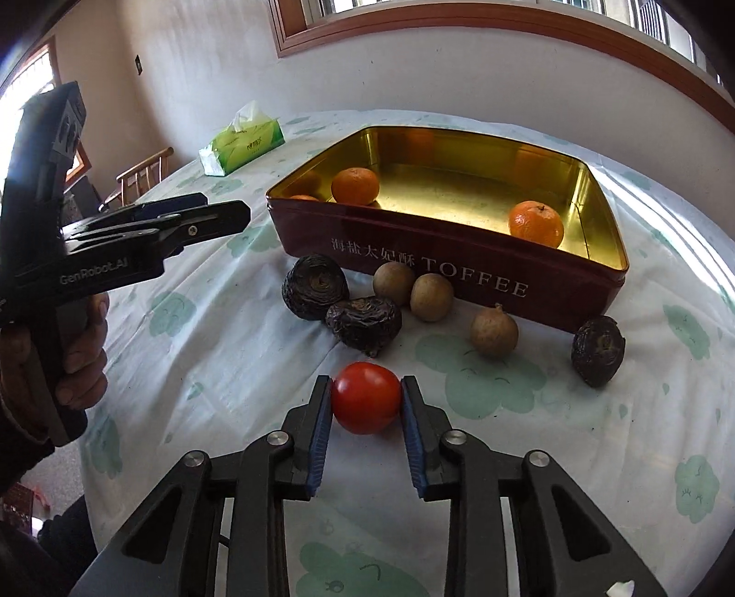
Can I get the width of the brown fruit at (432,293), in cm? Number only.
2.2

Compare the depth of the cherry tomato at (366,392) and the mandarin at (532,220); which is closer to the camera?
cherry tomato

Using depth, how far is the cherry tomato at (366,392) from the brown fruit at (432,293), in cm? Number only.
6.4

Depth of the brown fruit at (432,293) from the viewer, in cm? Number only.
14.1

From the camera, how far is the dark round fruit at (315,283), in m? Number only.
0.155

